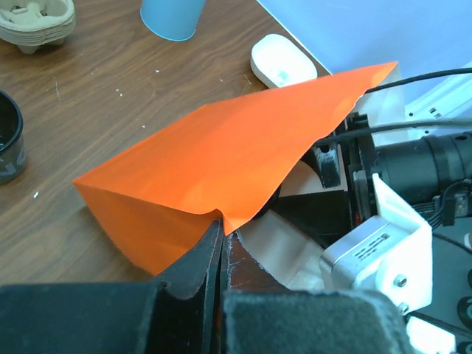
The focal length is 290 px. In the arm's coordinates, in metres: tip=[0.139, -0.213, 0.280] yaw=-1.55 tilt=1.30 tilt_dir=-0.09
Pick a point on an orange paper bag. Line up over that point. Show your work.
Orange paper bag: at (215, 165)
Going straight down, the gripper lands at: (224, 226)
Error right in the picture ≈ 0.001 m
Error up in the picture ≈ 0.047 m
Picture right, in the arm's axes = (cos(yaw), sin(yaw)) = (cos(-1.55), sin(-1.55)) = (0.021, -1.000)
Picture up, in the arm's axes = (-sin(yaw), cos(yaw)) = (1.000, 0.021)
Move = error right × picture right + error up × picture up = 0.001 × (0.021, -1.000) + 0.047 × (1.000, 0.021) = (0.047, 0.000) m
Target = tip + move = (0.139, -0.213) + (0.047, 0.000) = (0.186, -0.213) m
Distance to move = √(0.047² + 0.000²) = 0.047 m
Lined up already (within 0.02 m)? 0.047 ≥ 0.02, so no
